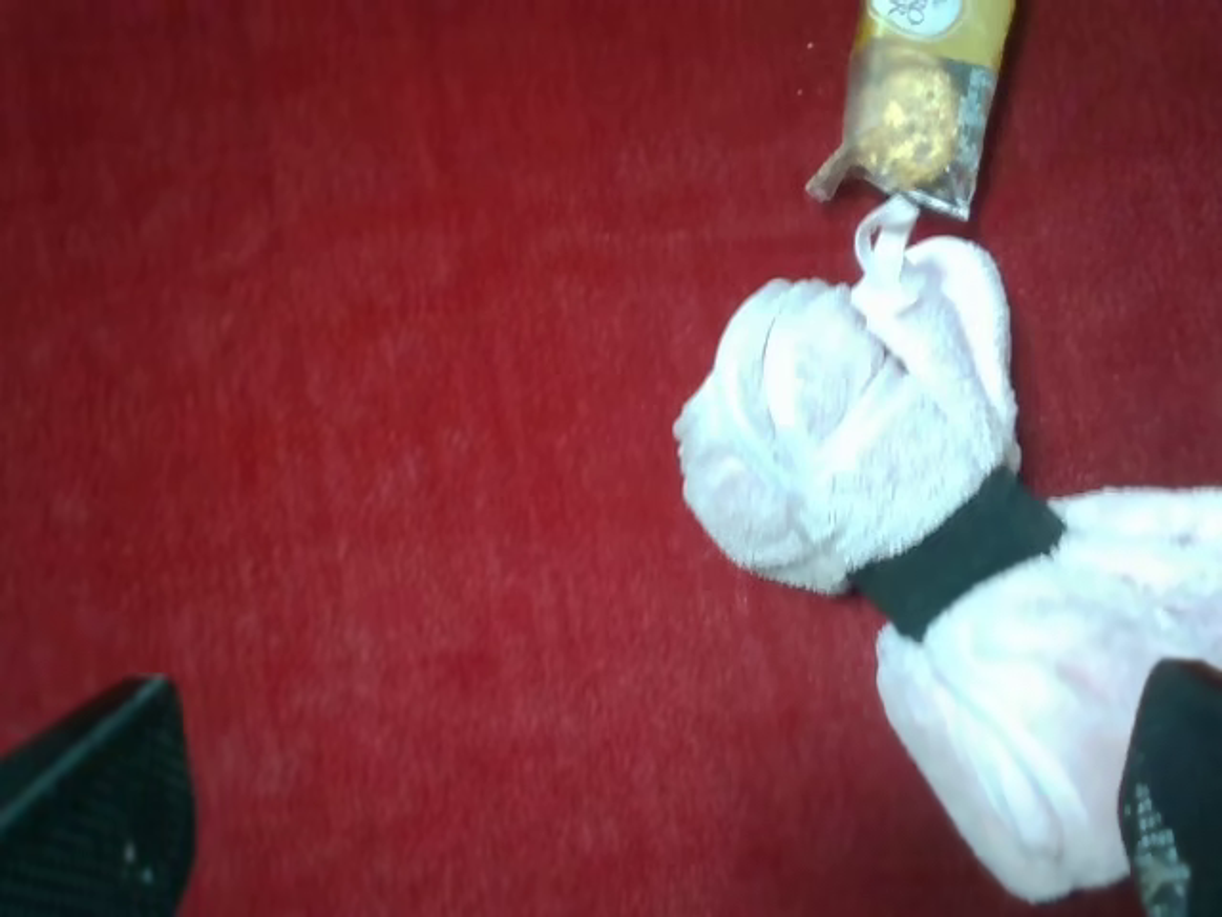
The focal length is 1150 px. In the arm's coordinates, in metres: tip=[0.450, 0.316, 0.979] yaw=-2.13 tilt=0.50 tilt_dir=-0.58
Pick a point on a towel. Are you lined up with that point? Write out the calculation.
Towel: at (917, 554)
Where the gripper would land: (623, 629)
Error right in the picture ~ 0.077 m
Error up in the picture ~ 0.021 m
Picture right, in the arm's axes = (cos(yaw), sin(yaw)) = (cos(-2.13), sin(-2.13)) = (-0.531, -0.848)
Picture up, in the arm's axes = (-sin(yaw), cos(yaw)) = (0.848, -0.531)
Move = error right * picture right + error up * picture up = 0.077 * (-0.531, -0.848) + 0.021 * (0.848, -0.531) = (-0.023, -0.076) m
New position = tip + move = (0.450, 0.316) + (-0.023, -0.076) = (0.427, 0.240) m
Length of the move = sqrt((-0.023)**2 + (-0.076)**2) = 0.079 m
Lined up (within 0.02 m)? 0.079 >= 0.02, so no
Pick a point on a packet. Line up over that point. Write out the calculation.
Packet: at (917, 88)
Where the gripper would land: (623, 629)
Error right in the picture ~ 0.092 m
Error up in the picture ~ 0.165 m
Picture right, in the arm's axes = (cos(yaw), sin(yaw)) = (cos(-2.13), sin(-2.13)) = (-0.531, -0.848)
Picture up, in the arm's axes = (-sin(yaw), cos(yaw)) = (0.848, -0.531)
Move = error right * picture right + error up * picture up = 0.092 * (-0.531, -0.848) + 0.165 * (0.848, -0.531) = (0.091, -0.166) m
New position = tip + move = (0.450, 0.316) + (0.091, -0.166) = (0.541, 0.150) m
Length of the move = sqrt(0.091**2 + (-0.166)**2) = 0.189 m
Lined up before moving (within 0.02 m)? 0.189 >= 0.02, so no
